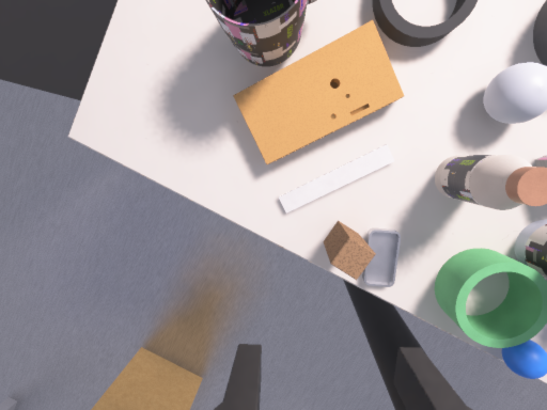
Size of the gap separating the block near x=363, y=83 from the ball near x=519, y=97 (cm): 8.1
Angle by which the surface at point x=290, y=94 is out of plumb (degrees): 90
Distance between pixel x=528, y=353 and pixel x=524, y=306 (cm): 5.3
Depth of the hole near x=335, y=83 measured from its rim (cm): 1.4
